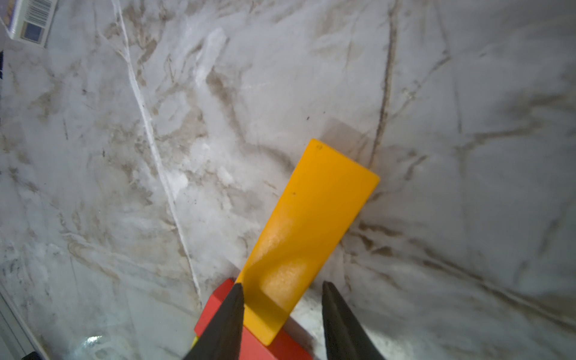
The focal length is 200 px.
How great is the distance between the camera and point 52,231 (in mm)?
197

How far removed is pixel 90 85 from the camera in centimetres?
15.3

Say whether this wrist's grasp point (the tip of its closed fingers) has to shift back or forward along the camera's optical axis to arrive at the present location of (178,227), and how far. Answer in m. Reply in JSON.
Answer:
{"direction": "forward", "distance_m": 0.036}

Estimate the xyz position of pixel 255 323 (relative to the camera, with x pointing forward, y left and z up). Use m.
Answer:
(0.094, 0.013, -0.063)

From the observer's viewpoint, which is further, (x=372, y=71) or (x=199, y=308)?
(x=199, y=308)

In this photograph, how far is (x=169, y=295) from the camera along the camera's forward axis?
141 millimetres

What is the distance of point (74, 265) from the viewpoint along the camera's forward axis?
0.617 ft

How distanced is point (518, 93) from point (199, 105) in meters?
0.136

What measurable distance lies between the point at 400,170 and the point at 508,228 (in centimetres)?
3.9

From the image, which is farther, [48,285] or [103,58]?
[48,285]

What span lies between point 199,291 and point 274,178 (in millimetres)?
89

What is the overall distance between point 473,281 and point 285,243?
7.2cm

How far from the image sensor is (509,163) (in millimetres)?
69

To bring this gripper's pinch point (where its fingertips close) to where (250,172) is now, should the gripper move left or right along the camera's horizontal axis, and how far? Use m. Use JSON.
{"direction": "left", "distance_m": 0.018}

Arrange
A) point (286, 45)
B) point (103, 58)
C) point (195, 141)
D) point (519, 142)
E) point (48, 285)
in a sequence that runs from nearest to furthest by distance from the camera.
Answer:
point (519, 142) → point (286, 45) → point (195, 141) → point (103, 58) → point (48, 285)

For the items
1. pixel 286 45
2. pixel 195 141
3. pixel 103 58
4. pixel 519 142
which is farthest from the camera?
pixel 103 58

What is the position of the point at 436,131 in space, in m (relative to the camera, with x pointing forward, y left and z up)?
(0.076, -0.057, 0.017)

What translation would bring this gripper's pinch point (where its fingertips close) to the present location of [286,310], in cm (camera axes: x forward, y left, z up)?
(-0.7, 0.0, -0.3)

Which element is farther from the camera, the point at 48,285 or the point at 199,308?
the point at 48,285

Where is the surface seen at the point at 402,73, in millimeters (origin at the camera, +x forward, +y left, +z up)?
(78, -46, 38)

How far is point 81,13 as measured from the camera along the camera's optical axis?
149 mm

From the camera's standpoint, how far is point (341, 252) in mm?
93

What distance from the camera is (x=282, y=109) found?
3.83 inches

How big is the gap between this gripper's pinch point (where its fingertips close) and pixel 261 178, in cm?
5.3

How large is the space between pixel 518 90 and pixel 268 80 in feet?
0.305

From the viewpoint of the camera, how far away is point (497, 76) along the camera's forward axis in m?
0.068

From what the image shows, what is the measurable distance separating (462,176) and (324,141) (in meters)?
0.053
